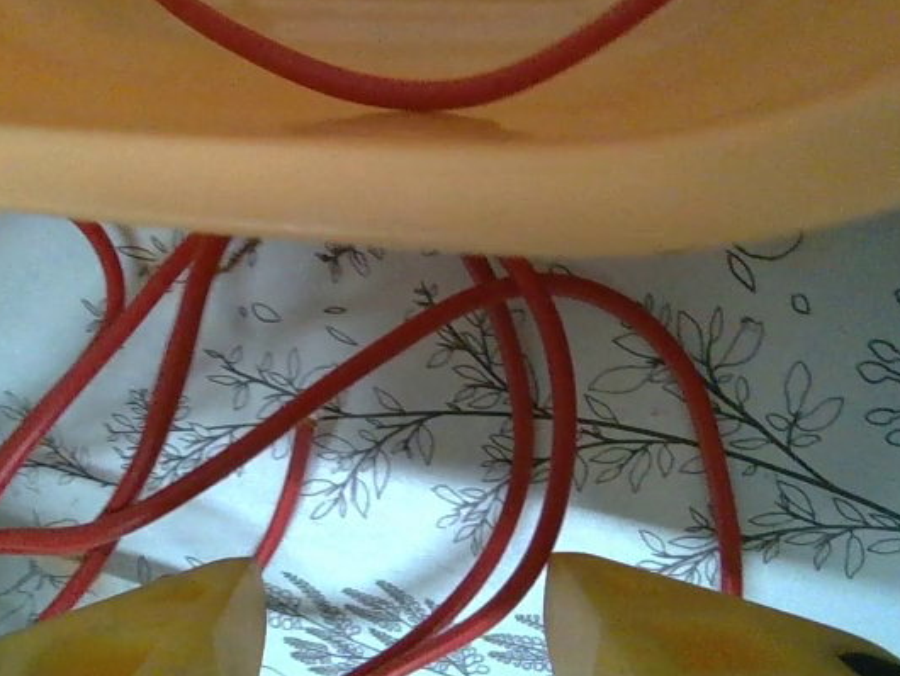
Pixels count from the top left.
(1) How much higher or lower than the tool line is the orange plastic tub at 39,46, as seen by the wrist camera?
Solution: Offset is 7 cm up.
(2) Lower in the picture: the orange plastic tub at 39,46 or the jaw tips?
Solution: The jaw tips are lower in the picture.
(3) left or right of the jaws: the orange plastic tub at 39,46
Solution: Left!
